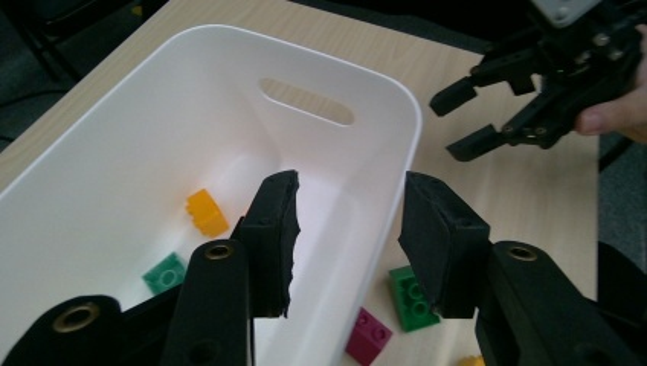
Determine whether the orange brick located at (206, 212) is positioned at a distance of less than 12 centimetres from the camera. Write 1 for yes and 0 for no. 0
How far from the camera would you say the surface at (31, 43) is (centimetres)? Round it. approx. 112 centimetres
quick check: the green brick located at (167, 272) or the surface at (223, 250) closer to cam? the surface at (223, 250)
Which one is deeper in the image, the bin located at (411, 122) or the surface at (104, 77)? the surface at (104, 77)
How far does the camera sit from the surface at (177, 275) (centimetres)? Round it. approx. 27 centimetres
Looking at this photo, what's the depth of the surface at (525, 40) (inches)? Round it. approx. 11 inches
